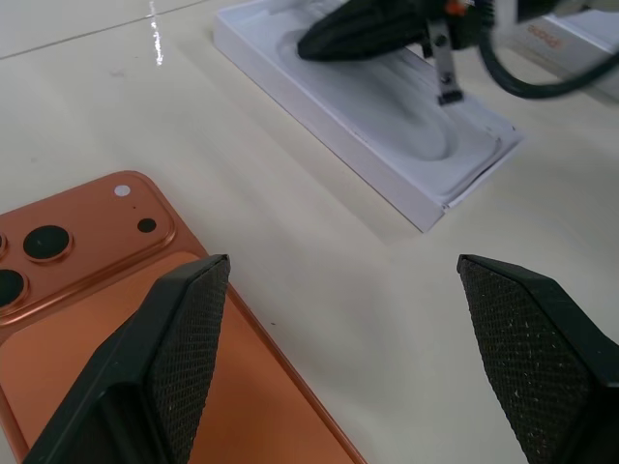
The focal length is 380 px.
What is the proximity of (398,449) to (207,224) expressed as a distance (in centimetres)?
11.6

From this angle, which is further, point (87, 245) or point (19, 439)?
point (87, 245)

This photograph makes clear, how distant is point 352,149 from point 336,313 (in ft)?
0.297

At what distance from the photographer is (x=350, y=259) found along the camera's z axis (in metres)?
0.174

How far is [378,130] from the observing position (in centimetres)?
22.3

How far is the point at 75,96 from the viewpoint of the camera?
0.195 m

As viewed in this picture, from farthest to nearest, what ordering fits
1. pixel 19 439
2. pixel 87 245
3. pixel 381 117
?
pixel 381 117
pixel 87 245
pixel 19 439

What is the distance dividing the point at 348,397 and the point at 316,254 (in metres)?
0.062

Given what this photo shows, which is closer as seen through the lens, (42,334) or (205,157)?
(42,334)

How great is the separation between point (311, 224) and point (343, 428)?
88 millimetres

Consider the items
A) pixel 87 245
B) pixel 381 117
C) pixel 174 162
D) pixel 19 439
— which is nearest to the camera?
pixel 19 439

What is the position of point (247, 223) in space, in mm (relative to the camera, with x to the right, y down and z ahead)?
(-28, -4, 174)

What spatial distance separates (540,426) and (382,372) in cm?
8.2

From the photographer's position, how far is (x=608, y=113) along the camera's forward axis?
29.2 cm

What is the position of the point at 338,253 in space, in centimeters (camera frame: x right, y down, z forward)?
(1.3, 0.9, 17.5)

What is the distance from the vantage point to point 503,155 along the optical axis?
223 mm

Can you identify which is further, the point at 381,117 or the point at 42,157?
the point at 381,117

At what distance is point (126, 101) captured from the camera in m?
0.199

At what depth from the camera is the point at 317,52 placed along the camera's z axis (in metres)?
0.237

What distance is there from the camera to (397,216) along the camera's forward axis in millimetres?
194

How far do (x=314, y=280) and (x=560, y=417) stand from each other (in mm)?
109

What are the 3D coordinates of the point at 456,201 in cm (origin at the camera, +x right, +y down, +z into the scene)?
(7.3, -1.6, 19.1)

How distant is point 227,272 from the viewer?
0.107 meters
